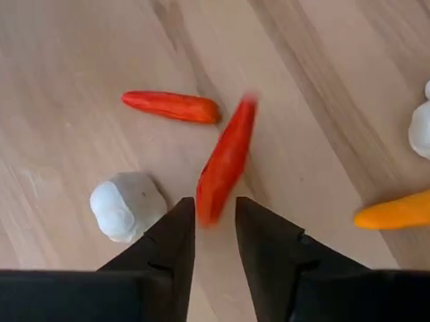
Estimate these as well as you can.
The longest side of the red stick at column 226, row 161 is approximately 7.0 cm.
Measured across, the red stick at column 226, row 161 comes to 1.8 cm.
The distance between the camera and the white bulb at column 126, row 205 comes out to 13.3 cm.
